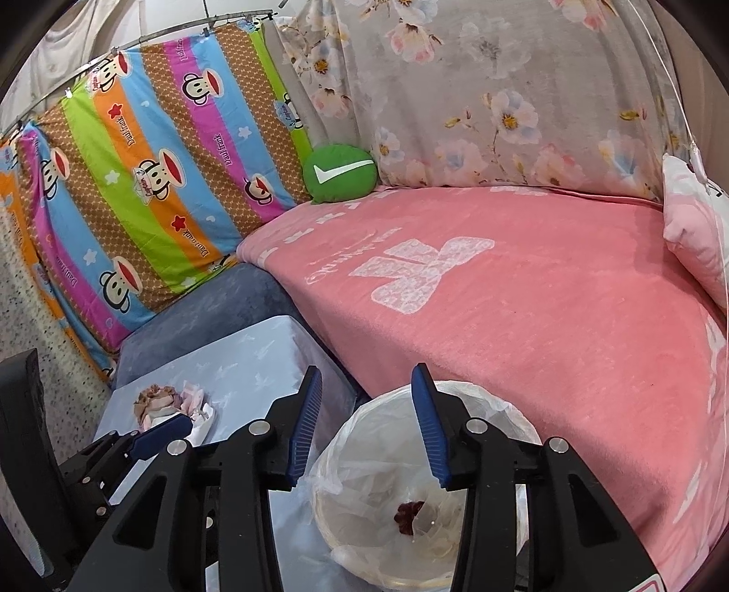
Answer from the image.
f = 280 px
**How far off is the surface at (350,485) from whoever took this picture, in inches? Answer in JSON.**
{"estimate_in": 12.1}

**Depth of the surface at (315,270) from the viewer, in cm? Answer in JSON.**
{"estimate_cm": 66.5}

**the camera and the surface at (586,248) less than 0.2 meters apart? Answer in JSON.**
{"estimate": false}

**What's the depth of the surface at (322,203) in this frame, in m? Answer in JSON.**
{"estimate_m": 1.291}

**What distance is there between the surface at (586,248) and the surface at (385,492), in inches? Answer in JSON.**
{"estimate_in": 22.0}

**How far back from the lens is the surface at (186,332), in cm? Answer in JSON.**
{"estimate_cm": 76.7}

